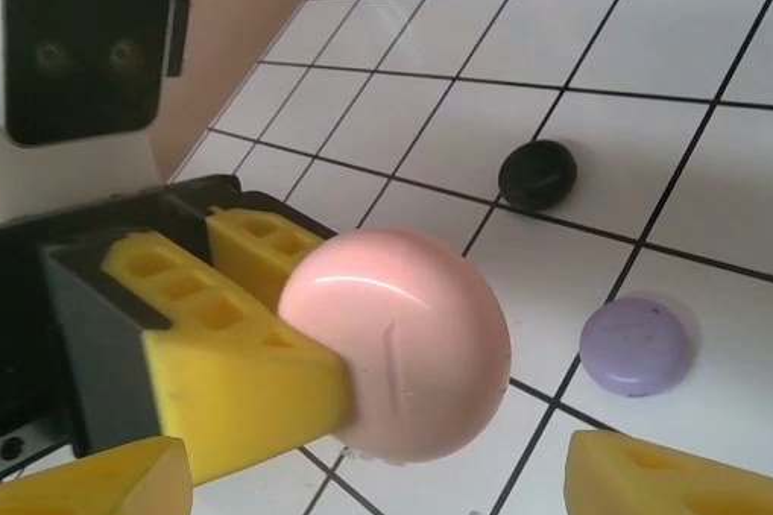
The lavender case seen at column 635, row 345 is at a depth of 28.3 cm.
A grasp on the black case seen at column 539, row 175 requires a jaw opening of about 4.8 cm.
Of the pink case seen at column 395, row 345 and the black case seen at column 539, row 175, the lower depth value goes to the pink case.
